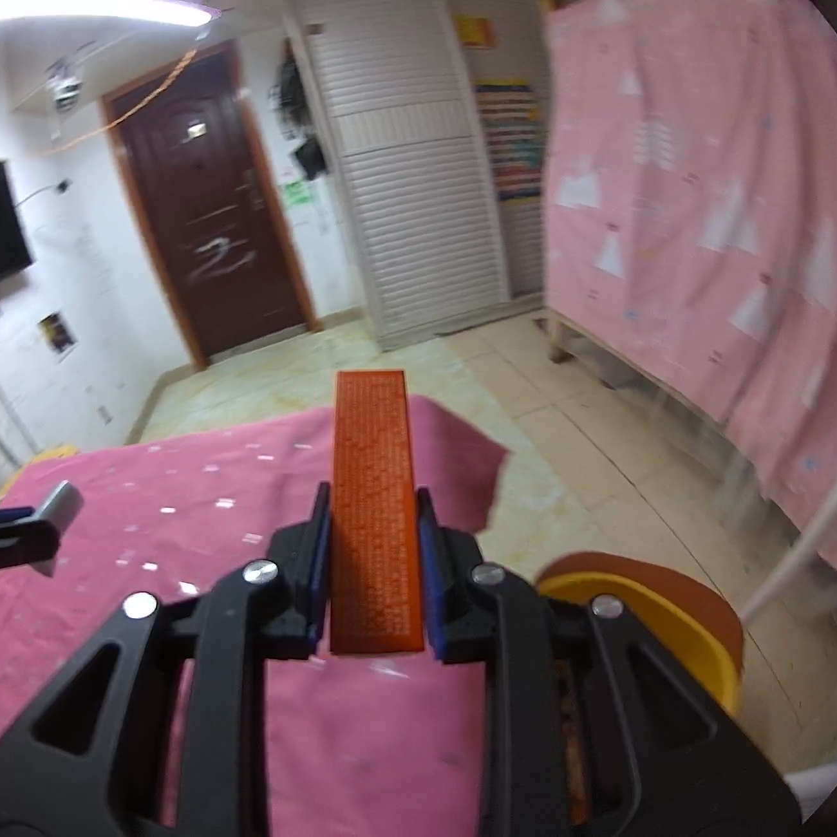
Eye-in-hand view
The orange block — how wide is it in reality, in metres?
0.023 m.
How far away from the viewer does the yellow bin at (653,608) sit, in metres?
0.227 m.
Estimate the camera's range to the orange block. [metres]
0.099 m.
